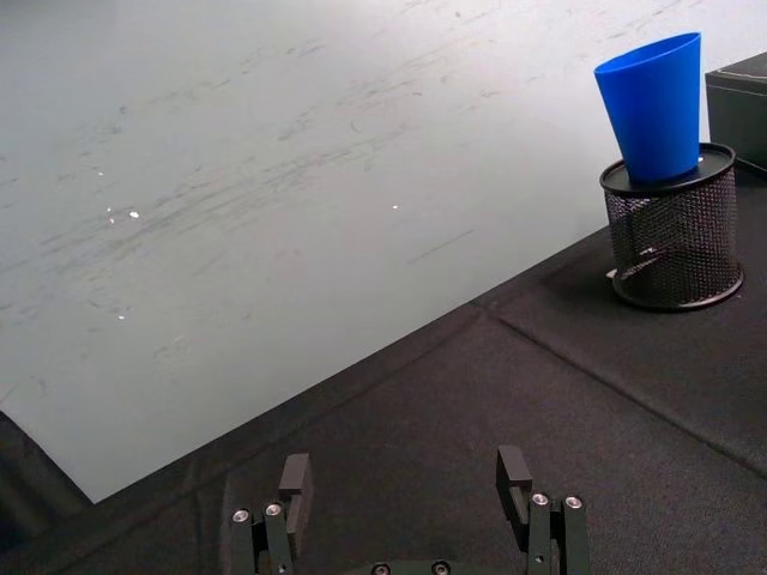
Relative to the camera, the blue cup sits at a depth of 28.9 cm.
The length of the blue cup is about 9.4 cm.
